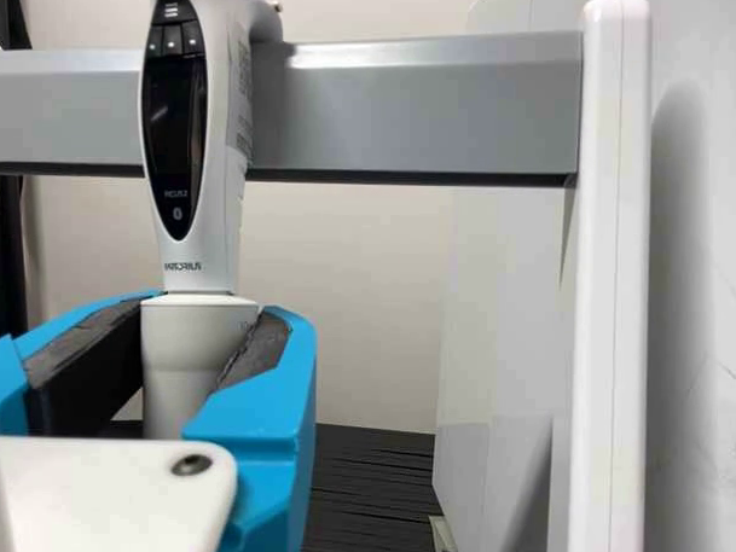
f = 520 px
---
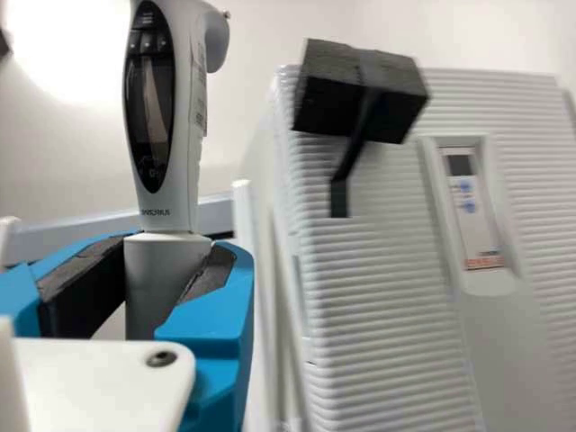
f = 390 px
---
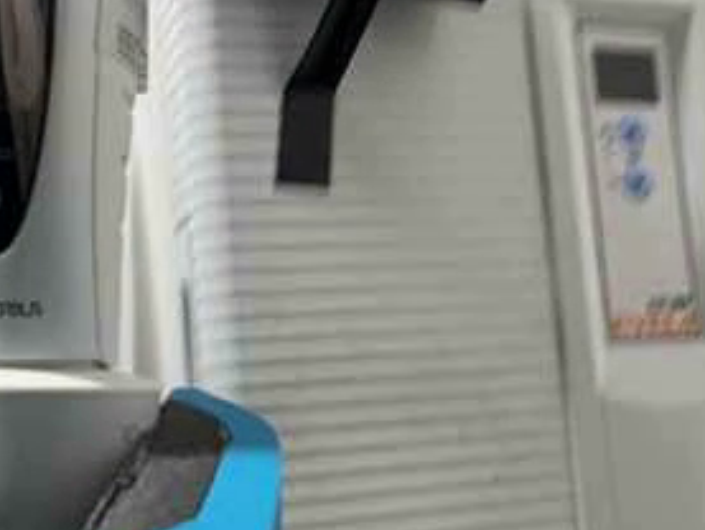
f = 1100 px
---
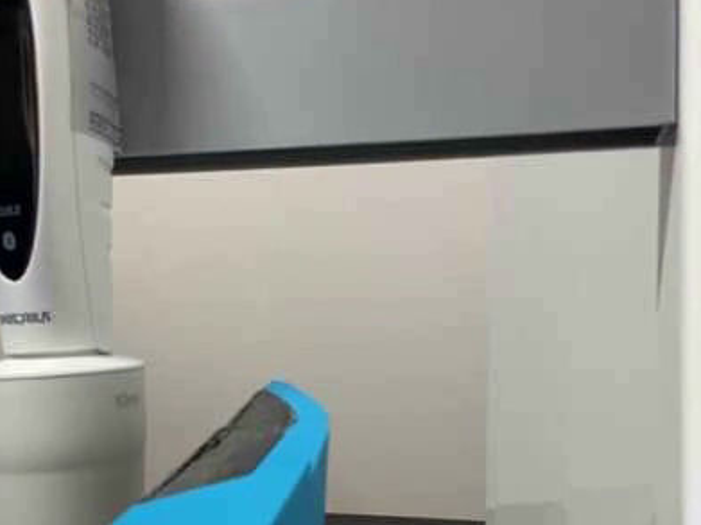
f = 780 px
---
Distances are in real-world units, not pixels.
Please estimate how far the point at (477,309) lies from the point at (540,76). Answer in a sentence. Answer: It comes to 53.3 centimetres.
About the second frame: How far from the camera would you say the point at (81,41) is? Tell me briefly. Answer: About 105.6 centimetres from the camera.
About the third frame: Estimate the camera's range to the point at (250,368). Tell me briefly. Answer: Looks like 35.3 centimetres.
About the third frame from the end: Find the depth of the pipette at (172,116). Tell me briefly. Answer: 11.5 centimetres.
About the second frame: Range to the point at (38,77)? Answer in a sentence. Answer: I'd say 105.4 centimetres.
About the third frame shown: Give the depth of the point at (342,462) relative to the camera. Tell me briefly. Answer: Looks like 35.8 centimetres.
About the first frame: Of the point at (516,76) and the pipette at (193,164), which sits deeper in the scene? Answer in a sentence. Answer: It would be the point at (516,76).
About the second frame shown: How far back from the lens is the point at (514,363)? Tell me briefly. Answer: Looks like 34.7 centimetres.
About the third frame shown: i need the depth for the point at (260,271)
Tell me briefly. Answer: About 36.1 centimetres.
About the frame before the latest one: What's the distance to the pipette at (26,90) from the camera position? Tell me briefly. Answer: Around 11.8 centimetres.
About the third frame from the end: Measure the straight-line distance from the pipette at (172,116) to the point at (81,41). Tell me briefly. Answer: 115.8 centimetres or so.
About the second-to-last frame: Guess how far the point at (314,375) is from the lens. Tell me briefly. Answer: Estimated at 36.0 centimetres.
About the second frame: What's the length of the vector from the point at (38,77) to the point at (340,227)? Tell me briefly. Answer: Looks like 107.3 centimetres.
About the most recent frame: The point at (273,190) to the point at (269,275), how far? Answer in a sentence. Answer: It's about 7.8 centimetres.
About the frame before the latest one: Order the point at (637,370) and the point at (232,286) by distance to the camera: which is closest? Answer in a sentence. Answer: The point at (232,286) is in front.
